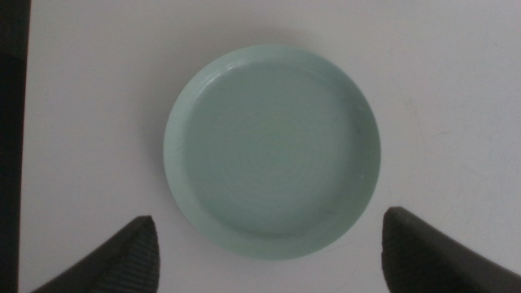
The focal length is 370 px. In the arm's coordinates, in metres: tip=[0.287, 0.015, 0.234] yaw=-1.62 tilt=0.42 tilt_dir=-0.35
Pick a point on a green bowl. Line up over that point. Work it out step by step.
Green bowl: at (273, 150)
Spot straight below the gripper: (236, 190)
Error right in the picture ≈ 0.034 m
Error up in the picture ≈ 0.036 m
Picture right, in the arm's axes = (cos(yaw), sin(yaw)) = (cos(-1.62), sin(-1.62)) = (-0.049, -0.999)
Picture up, in the arm's axes = (-sin(yaw), cos(yaw)) = (0.999, -0.049)
Move = error right * picture right + error up * picture up = 0.034 * (-0.049, -0.999) + 0.036 * (0.999, -0.049) = (0.034, -0.036) m
Goal = tip + move = (0.287, 0.015) + (0.034, -0.036) = (0.321, -0.021) m
Distance to move = sqrt(0.034^2 + (-0.036)^2) = 0.050 m
Already lined up (within 0.02 m)? 0.050 >= 0.02, so no
